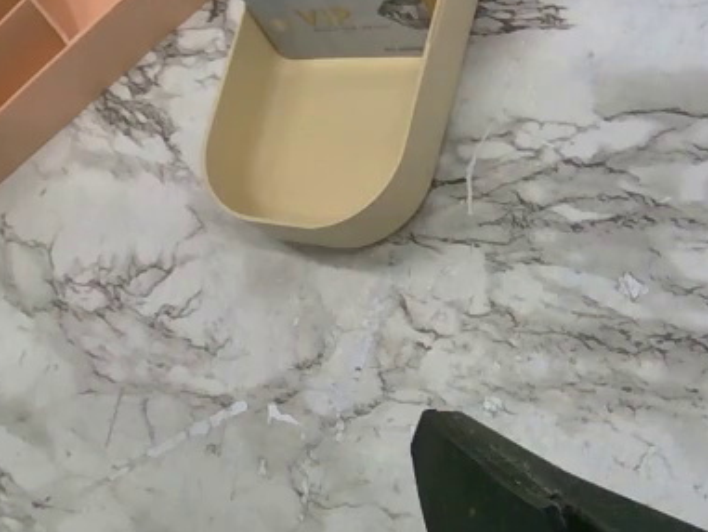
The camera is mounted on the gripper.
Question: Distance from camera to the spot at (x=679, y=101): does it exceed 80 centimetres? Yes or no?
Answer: No

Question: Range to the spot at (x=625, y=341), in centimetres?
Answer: Depth: 32.3 centimetres.

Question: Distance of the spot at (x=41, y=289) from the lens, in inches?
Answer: It's about 18.0 inches away.

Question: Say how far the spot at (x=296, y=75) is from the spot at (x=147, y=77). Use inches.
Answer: approx 4.1 inches

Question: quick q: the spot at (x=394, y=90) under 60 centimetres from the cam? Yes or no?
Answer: Yes

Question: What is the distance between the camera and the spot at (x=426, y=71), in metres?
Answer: 0.339 metres, roughly.

